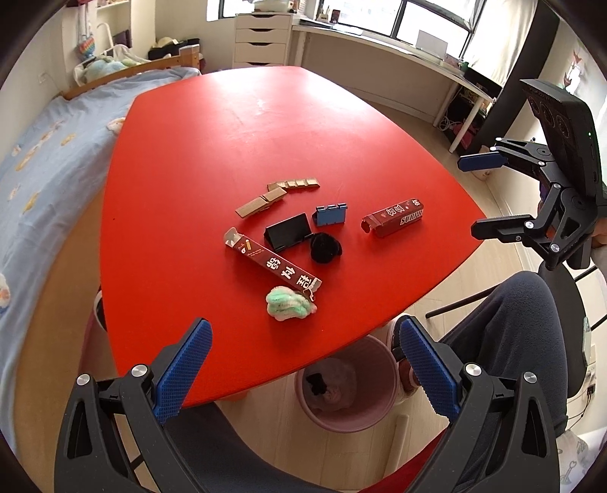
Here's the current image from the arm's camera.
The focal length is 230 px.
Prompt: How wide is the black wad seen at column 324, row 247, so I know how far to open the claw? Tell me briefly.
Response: Probably around 2.9 cm.

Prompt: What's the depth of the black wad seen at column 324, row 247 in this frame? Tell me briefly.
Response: 20.1 cm, roughly.

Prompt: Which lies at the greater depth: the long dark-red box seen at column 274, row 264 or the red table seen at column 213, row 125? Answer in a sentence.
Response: I'd go with the red table.

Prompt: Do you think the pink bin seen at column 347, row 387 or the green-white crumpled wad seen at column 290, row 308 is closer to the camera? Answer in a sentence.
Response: The green-white crumpled wad is closest.

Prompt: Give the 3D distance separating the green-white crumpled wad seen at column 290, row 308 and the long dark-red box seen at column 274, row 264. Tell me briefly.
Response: Approximately 4.0 cm.

